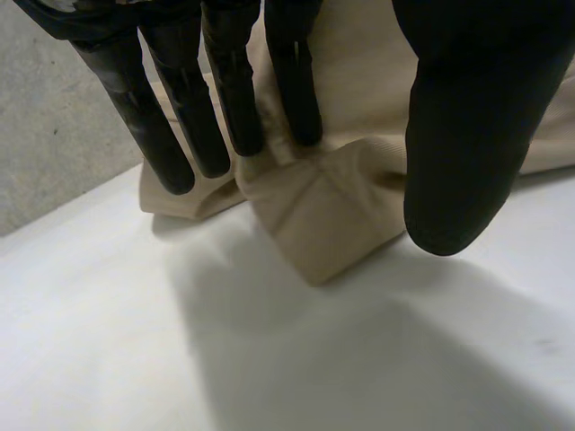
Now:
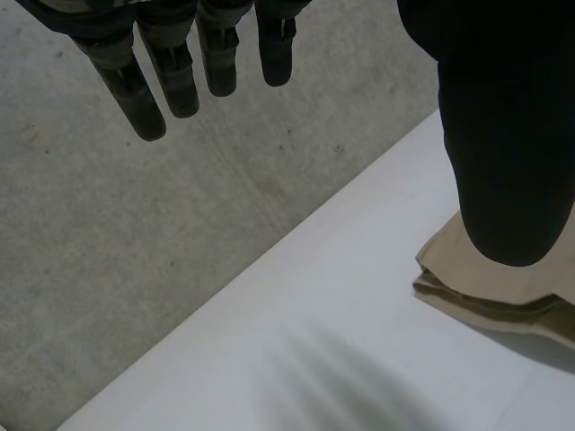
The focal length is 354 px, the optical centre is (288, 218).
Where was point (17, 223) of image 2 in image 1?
out of view
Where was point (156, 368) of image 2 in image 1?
[13, 248]
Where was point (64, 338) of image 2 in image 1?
out of view
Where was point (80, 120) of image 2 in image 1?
out of view
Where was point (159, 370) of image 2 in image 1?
[15, 250]
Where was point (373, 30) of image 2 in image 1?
out of view
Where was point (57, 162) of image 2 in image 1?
out of view
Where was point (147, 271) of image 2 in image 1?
[19, 133]
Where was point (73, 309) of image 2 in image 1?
out of view
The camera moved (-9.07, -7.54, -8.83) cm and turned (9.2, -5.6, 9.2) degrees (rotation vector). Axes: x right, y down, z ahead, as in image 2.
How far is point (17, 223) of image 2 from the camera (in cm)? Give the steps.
In image 1: out of view, so can't triangulate
Depth ≈ 56.4 cm
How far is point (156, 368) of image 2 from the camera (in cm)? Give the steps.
In image 1: (13, 248)
Lens distortion: small
Corrected for the turn = (13, 248) rotated by (-9.2, 5.6, -9.2) degrees = (69, 342)
Parallax in x = 69 - 156 = -87 px
Pixels from centre = 69 - 288 = -219 px
Depth = (focal length * move right - pixels from centre * move ahead) / parallax = (354 * (-9.07) - (-219) * (-8.83)) / (-87) = (-3210.78 - 1933.77) / (-87) = -5144.55 / (-87) = 59.1 cm
